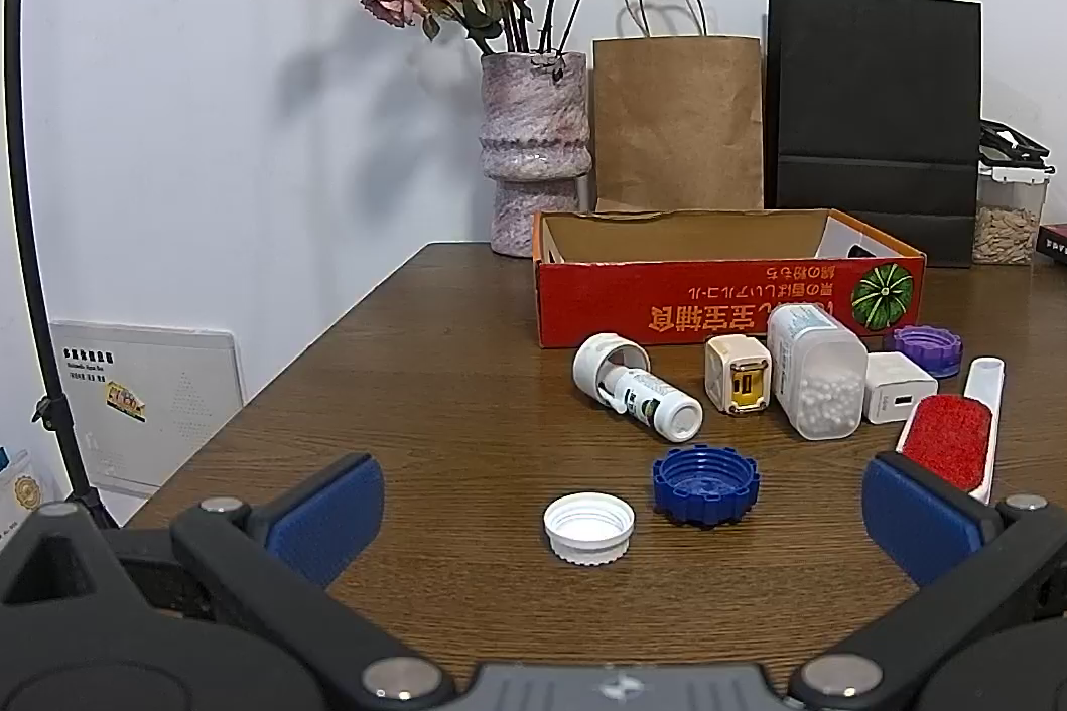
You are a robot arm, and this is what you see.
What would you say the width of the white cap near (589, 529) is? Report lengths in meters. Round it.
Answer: ~0.04 m
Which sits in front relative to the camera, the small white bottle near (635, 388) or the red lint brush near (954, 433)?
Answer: the red lint brush
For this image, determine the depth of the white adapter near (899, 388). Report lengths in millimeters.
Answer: ~457 mm
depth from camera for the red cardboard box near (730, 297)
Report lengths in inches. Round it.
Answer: ~23 in
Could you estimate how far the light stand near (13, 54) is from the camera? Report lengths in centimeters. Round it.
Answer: ~61 cm
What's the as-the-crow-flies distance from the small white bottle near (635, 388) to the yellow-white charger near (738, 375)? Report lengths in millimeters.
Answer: ~67 mm
